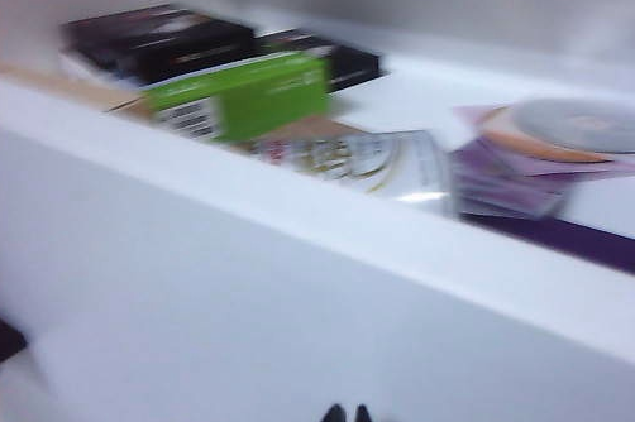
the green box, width 2.2 in
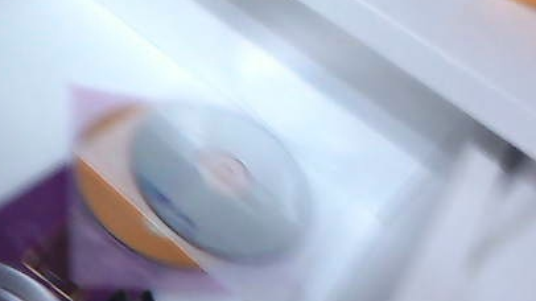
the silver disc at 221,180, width 4.5 in
